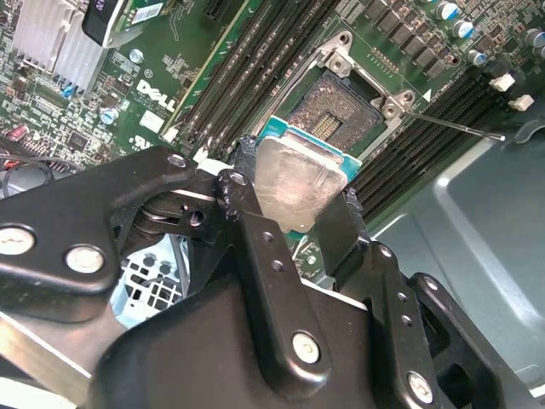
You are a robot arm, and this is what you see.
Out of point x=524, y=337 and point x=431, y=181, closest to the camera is point x=524, y=337.
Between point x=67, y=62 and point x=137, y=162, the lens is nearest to point x=137, y=162.
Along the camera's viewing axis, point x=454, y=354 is nine centimetres out.
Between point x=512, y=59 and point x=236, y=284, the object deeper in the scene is point x=512, y=59.
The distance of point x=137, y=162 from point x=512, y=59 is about twenty-two centimetres.
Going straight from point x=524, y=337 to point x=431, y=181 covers twelve centimetres.
